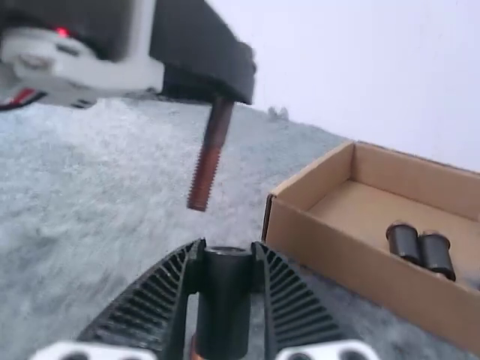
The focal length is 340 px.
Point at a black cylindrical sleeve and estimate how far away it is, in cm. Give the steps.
Pixel: (225, 292)
Opposite edges: (199, 301), (250, 305)
Size in pixels = √((250 - 199)² + (305 - 301)²) = 51 px
True size ≈ 1.8 cm
Distance = focal length × true size / size in pixels = 340 × 1.8 / 51 = 12.0 cm
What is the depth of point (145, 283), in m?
0.10
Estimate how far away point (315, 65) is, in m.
0.48
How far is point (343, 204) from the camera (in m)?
0.31
